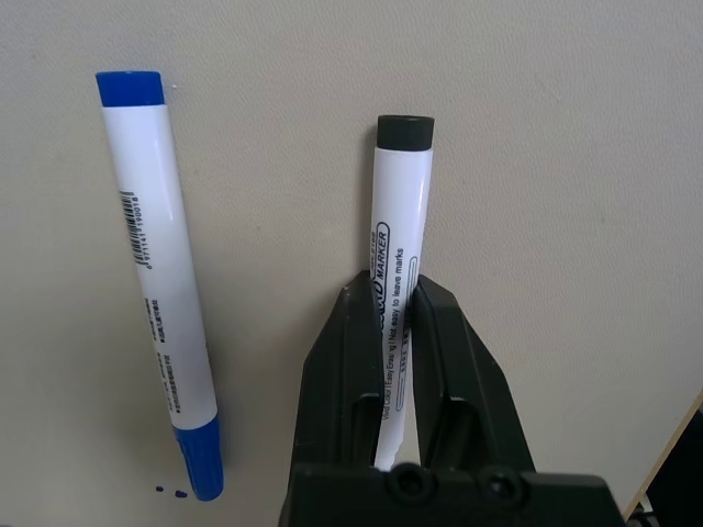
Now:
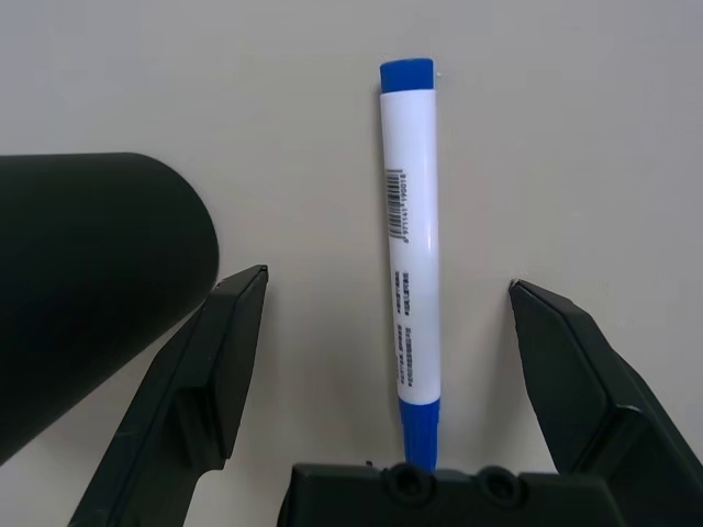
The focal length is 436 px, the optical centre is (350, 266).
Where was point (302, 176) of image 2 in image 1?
[28, 217]
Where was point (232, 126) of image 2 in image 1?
out of view
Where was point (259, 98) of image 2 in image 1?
out of view
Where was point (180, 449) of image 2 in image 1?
on the gripper
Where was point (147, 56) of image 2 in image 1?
out of view
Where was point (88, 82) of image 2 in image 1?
out of view
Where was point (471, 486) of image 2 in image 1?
on the gripper
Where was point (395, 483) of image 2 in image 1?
on the gripper
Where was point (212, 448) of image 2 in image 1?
on the gripper
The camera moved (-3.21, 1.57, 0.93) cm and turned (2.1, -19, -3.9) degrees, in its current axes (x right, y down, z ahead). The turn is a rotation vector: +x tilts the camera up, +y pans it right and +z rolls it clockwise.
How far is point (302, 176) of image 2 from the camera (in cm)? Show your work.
Match in image 1: (28, 217)
Lens distortion: small
Corrected for the turn = (28, 217) rotated by (-2.1, 19, 3.9) degrees = (216, 226)
Shift in x = 216 - 302 = -86 px
Pixels from centre = 216 - 350 = -134 px
Depth = (focal length · move right - pixels from centre · move ahead) / shift = (436 · (-3.21) - (-134) · 0.93) / (-86) = (-1399.56 - (-124.62)) / (-86) = -1274.94 / (-86) = 14.8 cm
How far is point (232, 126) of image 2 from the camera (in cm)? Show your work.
Match in image 1: out of view, so can't triangulate
Estimated depth ≈ 14.6 cm
